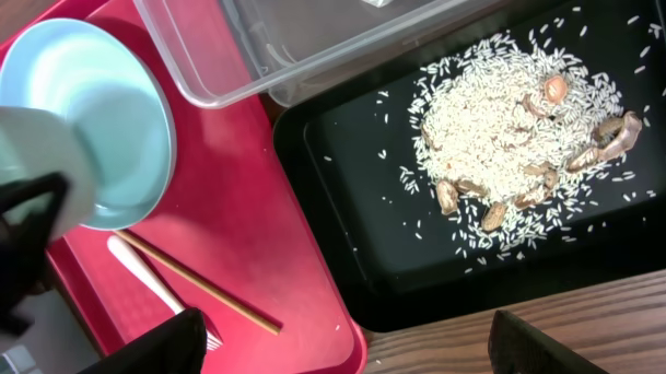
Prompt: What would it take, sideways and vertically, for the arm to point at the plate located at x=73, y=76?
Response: Left by 0.246 m / up by 0.039 m

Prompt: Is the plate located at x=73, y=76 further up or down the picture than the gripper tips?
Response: Up

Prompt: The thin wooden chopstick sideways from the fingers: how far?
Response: Left by 0.221 m

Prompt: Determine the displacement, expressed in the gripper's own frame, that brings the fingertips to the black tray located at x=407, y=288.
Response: Right by 0.051 m / down by 0.126 m / forward by 0.172 m

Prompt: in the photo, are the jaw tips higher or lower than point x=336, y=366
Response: Higher

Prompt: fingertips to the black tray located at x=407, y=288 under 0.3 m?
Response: Yes

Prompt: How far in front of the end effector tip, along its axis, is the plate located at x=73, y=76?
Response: Roughly 0.257 m

